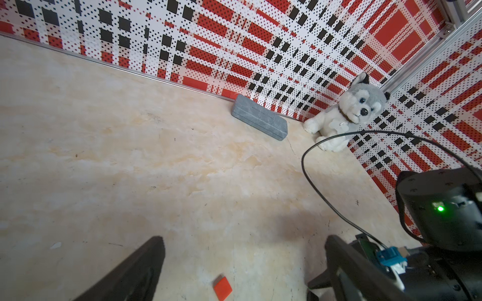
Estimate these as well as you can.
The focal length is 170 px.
Using a heat-style depth colormap where near is light and far is dark, would the plush husky or the red cap @ <223, 288> be the darker patch? Answer the red cap @ <223, 288> or the plush husky.

the plush husky

Looking at a see-through print of this image from behind, is the red cap @ <223, 288> to the right or left of the plush husky?

right

Which direction, left or right, in the image should the plush husky be carried to place it onto the red cap @ <223, 288>?

left

With y measured downward from the top of the image, whose center has the higher y number, the plush husky or the red cap @ <223, 288>?

the red cap

